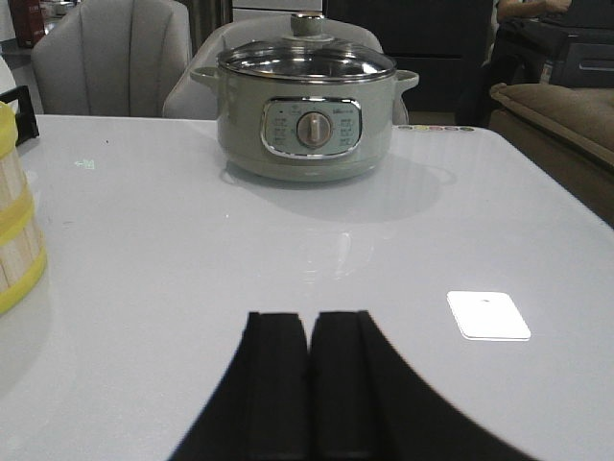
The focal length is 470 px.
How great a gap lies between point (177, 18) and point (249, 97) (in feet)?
3.264

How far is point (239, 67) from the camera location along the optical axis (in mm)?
599

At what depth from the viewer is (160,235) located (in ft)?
1.637

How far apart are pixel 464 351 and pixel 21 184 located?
385mm

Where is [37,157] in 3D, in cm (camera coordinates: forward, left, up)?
(68.0, 38.0, 8.8)

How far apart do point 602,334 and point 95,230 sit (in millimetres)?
483

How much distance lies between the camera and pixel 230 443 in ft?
0.242

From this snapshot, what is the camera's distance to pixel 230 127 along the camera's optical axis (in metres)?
0.608

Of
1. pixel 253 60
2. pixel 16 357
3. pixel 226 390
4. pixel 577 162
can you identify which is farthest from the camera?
pixel 577 162

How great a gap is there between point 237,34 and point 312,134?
1.813 feet

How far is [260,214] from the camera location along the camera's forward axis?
54.8cm

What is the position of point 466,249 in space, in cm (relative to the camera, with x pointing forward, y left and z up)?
(49.4, -17.0, -3.1)

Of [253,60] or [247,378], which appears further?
[253,60]

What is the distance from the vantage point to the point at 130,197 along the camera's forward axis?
1.901ft

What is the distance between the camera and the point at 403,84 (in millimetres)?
640

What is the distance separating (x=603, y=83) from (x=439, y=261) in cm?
159.8

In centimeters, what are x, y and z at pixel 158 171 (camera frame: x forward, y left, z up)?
(65.2, 20.0, 6.6)

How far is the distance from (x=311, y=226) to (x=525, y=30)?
1.859 meters

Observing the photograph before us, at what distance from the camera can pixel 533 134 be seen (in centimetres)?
142.2

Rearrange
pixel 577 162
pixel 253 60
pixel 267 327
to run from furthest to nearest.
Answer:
pixel 577 162 → pixel 253 60 → pixel 267 327

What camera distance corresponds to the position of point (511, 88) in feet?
5.203

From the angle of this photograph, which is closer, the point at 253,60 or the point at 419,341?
the point at 419,341

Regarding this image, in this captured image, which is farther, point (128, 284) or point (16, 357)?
point (128, 284)
